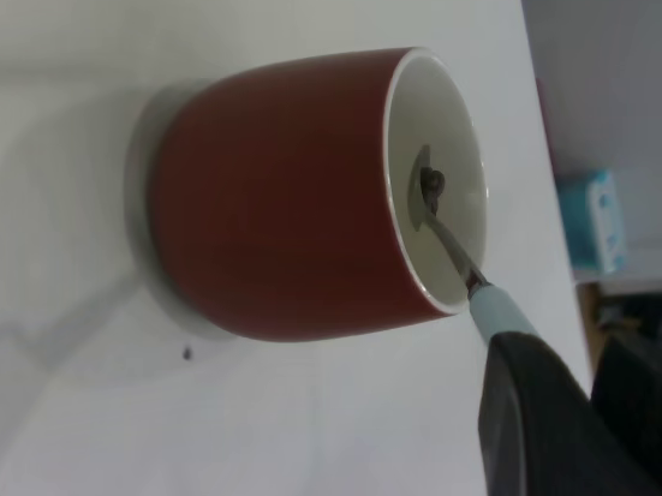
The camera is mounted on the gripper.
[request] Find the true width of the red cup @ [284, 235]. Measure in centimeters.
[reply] The red cup @ [284, 235]: about 11.8 cm.
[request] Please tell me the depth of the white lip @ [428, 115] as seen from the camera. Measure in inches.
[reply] Maybe 9.8 in.
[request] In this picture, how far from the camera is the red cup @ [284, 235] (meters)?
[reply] About 0.212 m from the camera.
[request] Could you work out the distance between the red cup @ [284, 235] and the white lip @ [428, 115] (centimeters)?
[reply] Around 7.4 cm.
